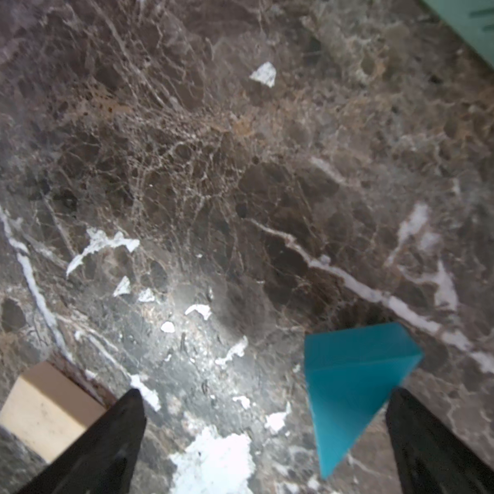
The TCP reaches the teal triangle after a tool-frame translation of 3.2 cm to the right, 1.3 cm up and 0.6 cm forward.
